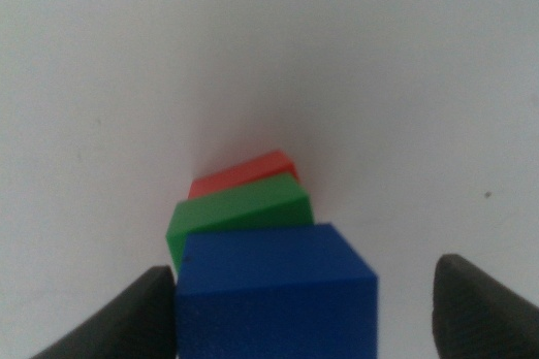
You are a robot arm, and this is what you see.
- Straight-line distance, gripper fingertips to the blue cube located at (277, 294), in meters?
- 0.010 m.
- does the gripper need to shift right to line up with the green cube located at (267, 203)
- No.
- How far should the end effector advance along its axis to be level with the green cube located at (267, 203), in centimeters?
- 5.8 cm.
